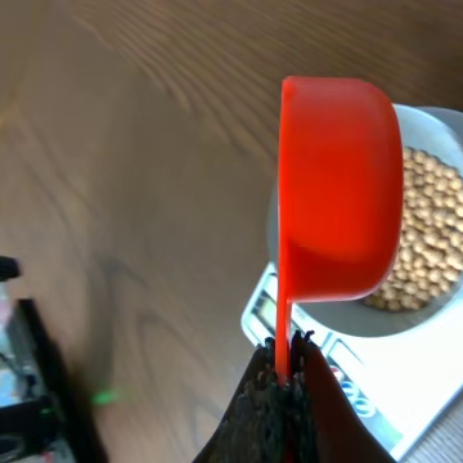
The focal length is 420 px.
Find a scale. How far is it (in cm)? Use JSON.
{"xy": [403, 373], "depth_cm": 25.0}
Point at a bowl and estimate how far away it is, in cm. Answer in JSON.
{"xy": [349, 317], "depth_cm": 22.9}
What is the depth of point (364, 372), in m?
0.267
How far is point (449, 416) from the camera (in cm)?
25.3
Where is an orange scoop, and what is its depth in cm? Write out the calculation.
Location: (340, 142)
Endpoints: (280, 229), (398, 231)
Span in the image = sqrt((398 - 280)**2 + (231 - 229)**2) = 118 px
True span ~ 2.7 cm
Depth = focal length * true span / span in the image = 420 * 2.7 / 118 = 9.6 cm
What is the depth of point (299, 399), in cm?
7.0
